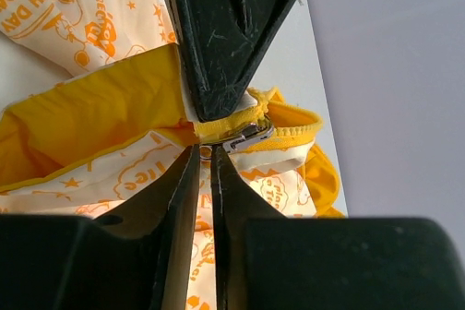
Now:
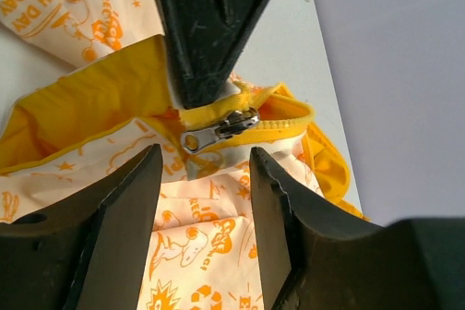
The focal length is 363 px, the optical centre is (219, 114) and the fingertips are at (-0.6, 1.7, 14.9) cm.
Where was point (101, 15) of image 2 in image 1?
[94, 16]
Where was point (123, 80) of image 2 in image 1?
[131, 90]
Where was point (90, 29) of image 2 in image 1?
[83, 32]
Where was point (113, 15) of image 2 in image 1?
[107, 17]
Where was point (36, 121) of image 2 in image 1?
[27, 129]
